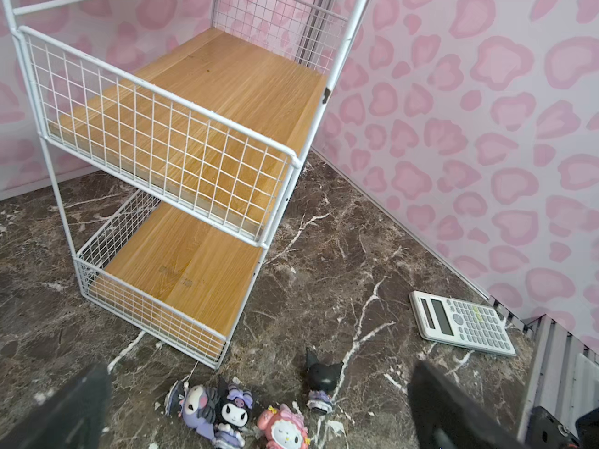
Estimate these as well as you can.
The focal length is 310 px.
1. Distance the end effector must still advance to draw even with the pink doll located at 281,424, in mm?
134mm.
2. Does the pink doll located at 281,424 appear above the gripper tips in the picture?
No.
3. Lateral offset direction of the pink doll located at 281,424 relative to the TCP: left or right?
Right.
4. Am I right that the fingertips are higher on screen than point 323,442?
Yes.
